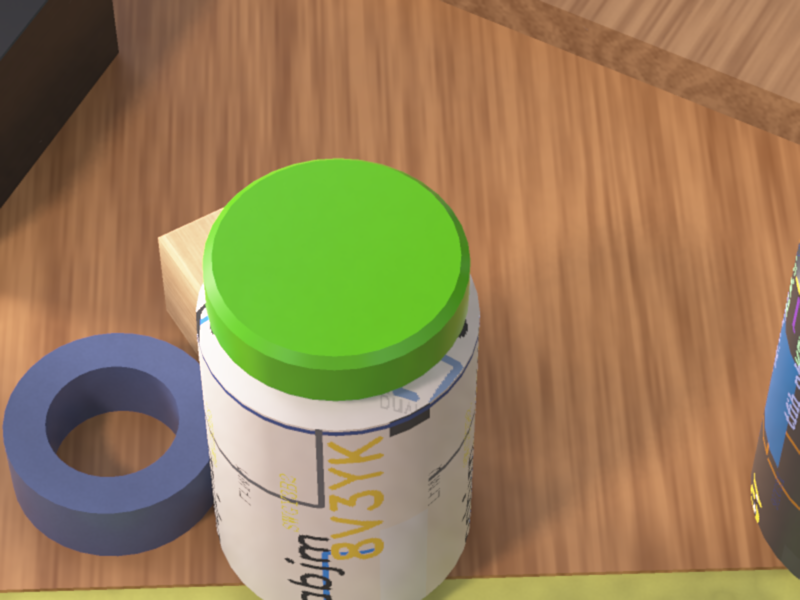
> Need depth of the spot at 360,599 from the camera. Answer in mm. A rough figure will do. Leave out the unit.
581
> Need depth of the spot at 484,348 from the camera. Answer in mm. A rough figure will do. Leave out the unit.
644
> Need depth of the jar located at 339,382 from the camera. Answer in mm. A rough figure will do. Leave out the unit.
516
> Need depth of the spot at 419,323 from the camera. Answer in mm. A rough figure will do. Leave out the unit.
517
